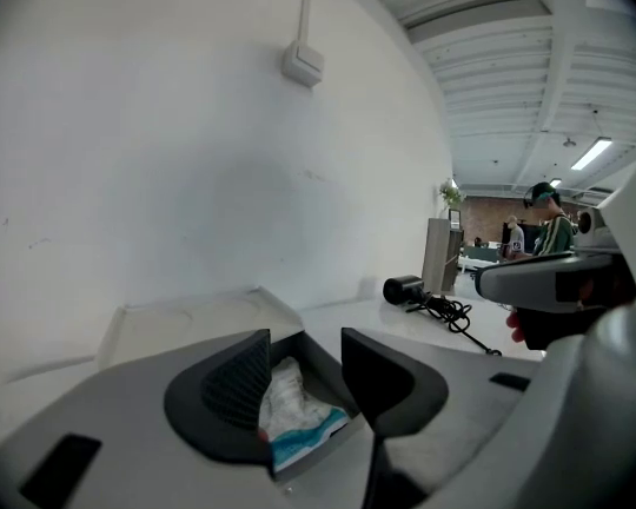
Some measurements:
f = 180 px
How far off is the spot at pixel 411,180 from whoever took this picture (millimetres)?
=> 753 millimetres
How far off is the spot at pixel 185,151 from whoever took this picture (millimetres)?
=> 207 millimetres
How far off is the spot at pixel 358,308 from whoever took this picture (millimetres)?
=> 444 millimetres
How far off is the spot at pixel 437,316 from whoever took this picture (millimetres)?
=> 388 millimetres
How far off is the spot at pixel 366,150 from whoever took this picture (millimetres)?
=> 491 millimetres
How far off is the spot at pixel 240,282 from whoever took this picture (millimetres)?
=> 310 millimetres
